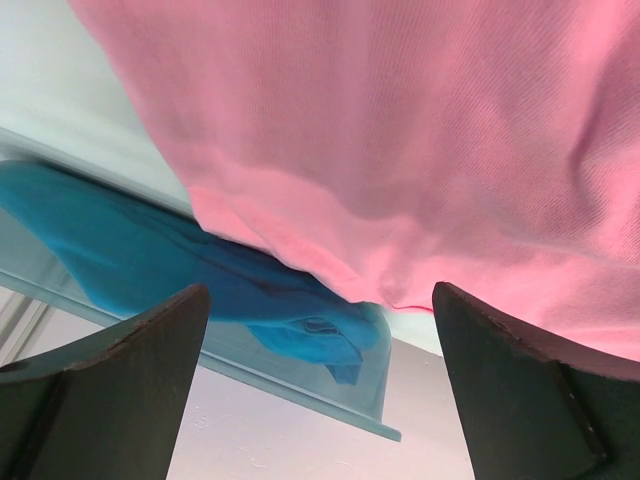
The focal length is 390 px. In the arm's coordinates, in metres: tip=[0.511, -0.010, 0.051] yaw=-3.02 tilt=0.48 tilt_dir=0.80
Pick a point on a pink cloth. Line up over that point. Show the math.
Pink cloth: pixel (405, 145)
Where the gripper would land: (346, 222)
Error right in the picture ≈ 0.014 m
Error up in the picture ≈ 0.058 m
Picture right, in the arm's axes = (cos(yaw), sin(yaw)) = (cos(-3.02), sin(-3.02)) = (-0.993, -0.121)
Picture up, in the arm's axes = (-sin(yaw), cos(yaw)) = (0.121, -0.993)
Move = error right × picture right + error up × picture up = 0.014 × (-0.993, -0.121) + 0.058 × (0.121, -0.993) = (-0.007, -0.059) m
Goal = tip + move = (0.511, -0.010) + (-0.007, -0.059) = (0.504, -0.069) m
Length of the move = √((-0.007)² + (-0.059)²) = 0.059 m
Already lined up (within 0.02 m)? 0.059 ≥ 0.02, so no
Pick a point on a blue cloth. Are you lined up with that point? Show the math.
Blue cloth: pixel (132, 254)
Where the gripper would land: (346, 222)
Error right in the picture ≈ -0.117 m
Error up in the picture ≈ -0.066 m
Picture right, in the arm's axes = (cos(yaw), sin(yaw)) = (cos(-3.02), sin(-3.02)) = (-0.993, -0.121)
Picture up, in the arm's axes = (-sin(yaw), cos(yaw)) = (0.121, -0.993)
Move = error right × picture right + error up × picture up = -0.117 × (-0.993, -0.121) + (-0.066) × (0.121, -0.993) = (0.108, 0.080) m
Goal = tip + move = (0.511, -0.010) + (0.108, 0.080) = (0.619, 0.070) m
Length of the move = √(0.108² + 0.080²) = 0.134 m
Lined up (within 0.02 m)? 0.134 ≥ 0.02, so no
